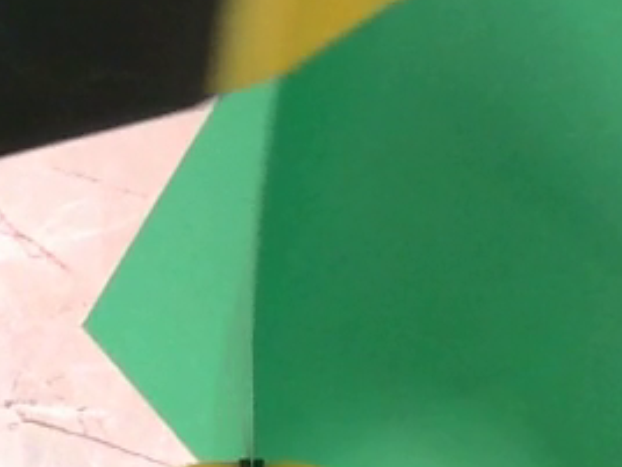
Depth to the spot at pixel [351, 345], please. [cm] ~14 centimeters
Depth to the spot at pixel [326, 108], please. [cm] ~14 centimeters
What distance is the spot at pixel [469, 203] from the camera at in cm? ~13 centimeters
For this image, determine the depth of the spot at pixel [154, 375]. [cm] ~16 centimeters
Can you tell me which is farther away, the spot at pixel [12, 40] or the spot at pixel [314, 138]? The spot at pixel [314, 138]
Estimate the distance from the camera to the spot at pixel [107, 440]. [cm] ~16 centimeters
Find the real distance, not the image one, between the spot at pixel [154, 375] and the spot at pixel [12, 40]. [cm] ~11 centimeters
